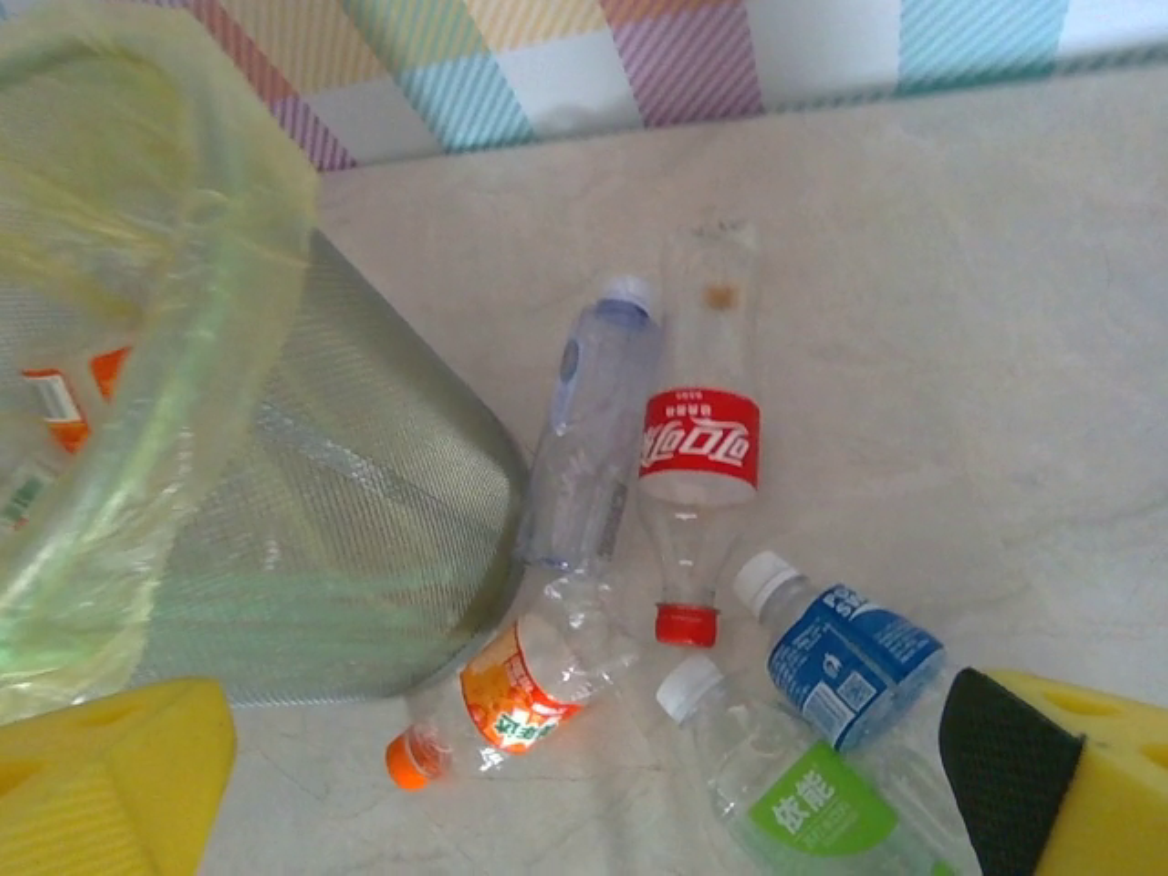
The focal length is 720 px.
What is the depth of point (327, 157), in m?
0.633
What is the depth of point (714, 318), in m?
0.436
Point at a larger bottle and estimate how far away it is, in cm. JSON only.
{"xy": [699, 448], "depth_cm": 35.7}
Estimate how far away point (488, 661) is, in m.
0.368
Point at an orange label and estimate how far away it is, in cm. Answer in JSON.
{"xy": [513, 712], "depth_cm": 35.0}
